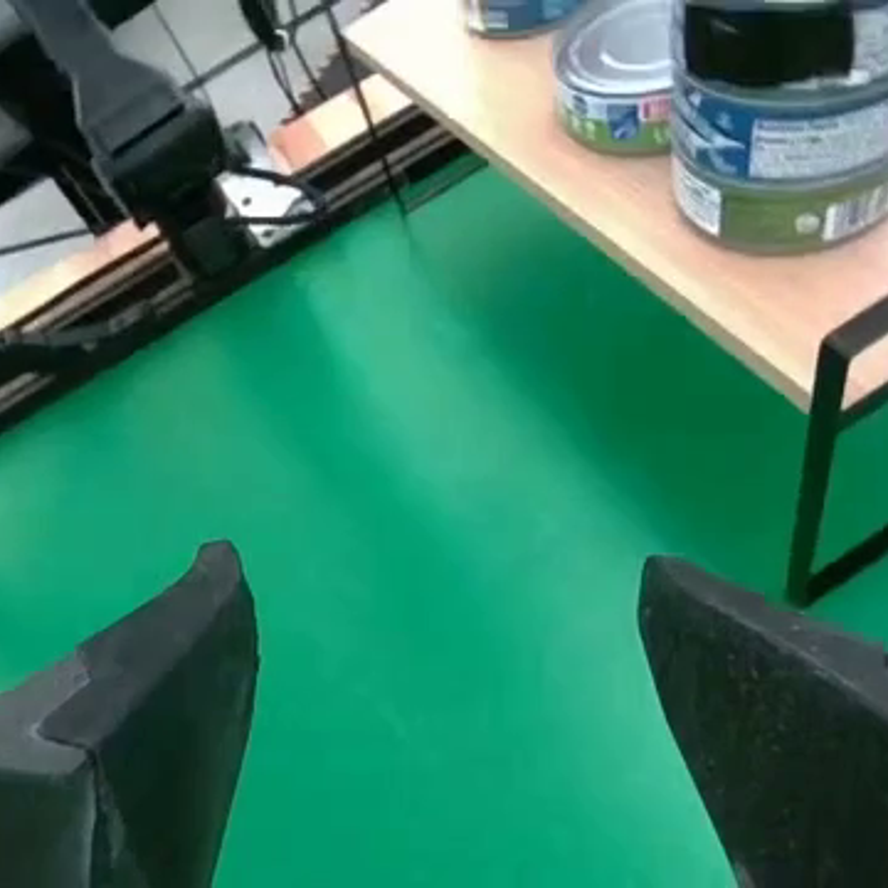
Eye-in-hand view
From the wrist camera's view, if the gripper slides left, is it moving away from or toward the silver lid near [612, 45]?
away from
After mirroring the image left-to-right, is the silver lid on the right or left side?
left
